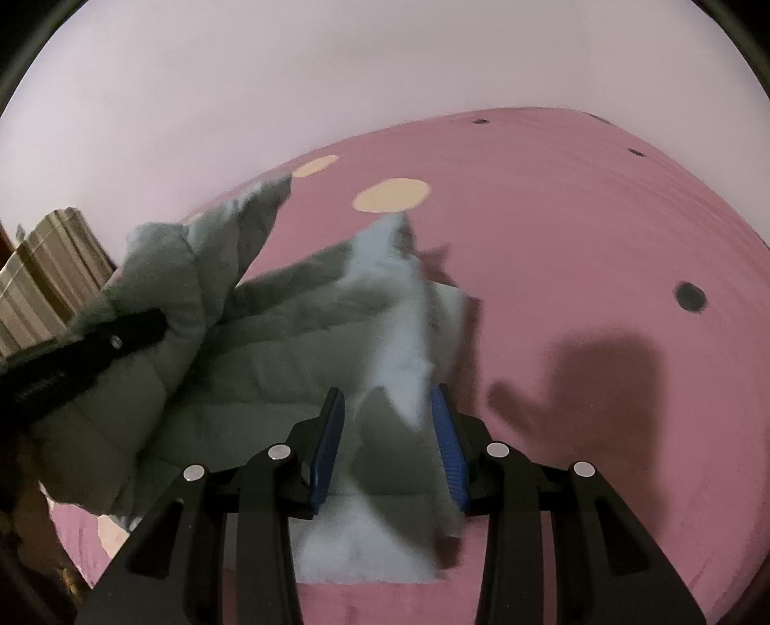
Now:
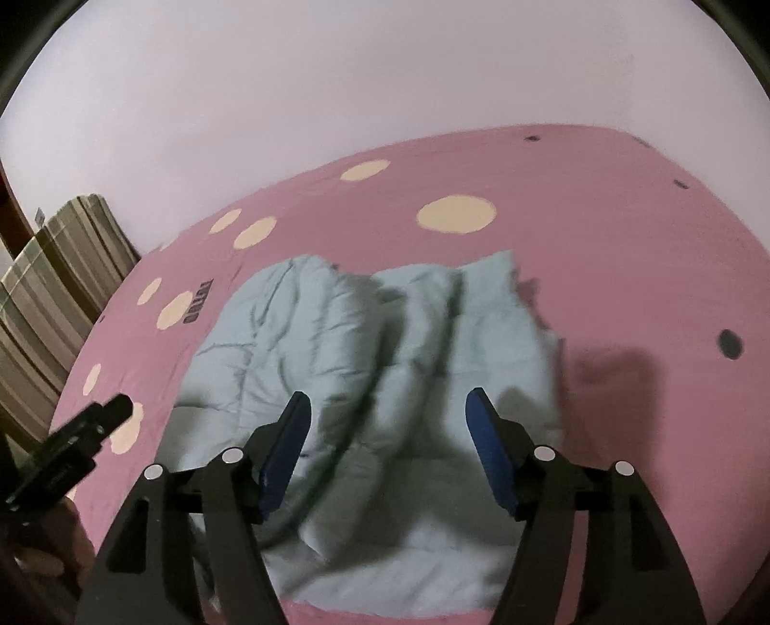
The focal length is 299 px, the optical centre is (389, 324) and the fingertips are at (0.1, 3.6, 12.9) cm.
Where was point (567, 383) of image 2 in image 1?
[480, 344]
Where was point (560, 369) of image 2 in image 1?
[471, 330]
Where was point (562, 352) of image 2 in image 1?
[477, 313]
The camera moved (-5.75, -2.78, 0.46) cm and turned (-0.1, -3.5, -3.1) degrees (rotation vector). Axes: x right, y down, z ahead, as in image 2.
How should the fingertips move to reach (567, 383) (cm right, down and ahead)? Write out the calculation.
In image 1: (480, 344)
Lens distortion: too large to triangulate
Depth ~ 19.9 cm
Right of the camera ~ 13.7 cm
Down from the camera ~ 4.6 cm
Offset = (right, down, depth) - fingertips = (13.7, 4.6, 19.9) - (0.1, 3.6, 12.9) = (13.6, 1.0, 7.0) cm
Is that point where the fingertips would close? no
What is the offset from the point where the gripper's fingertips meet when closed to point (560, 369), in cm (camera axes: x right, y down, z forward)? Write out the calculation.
In image 1: (471, 330)
Lens distortion: too large to triangulate
Depth ~ 20.7 cm
Right of the camera ~ 13.5 cm
Down from the camera ~ 3.6 cm
Offset = (right, down, depth) - fingertips = (13.5, 3.6, 20.7) - (0.1, 3.6, 12.9) = (13.4, 0.0, 7.8) cm
Is that point where the fingertips would close? no
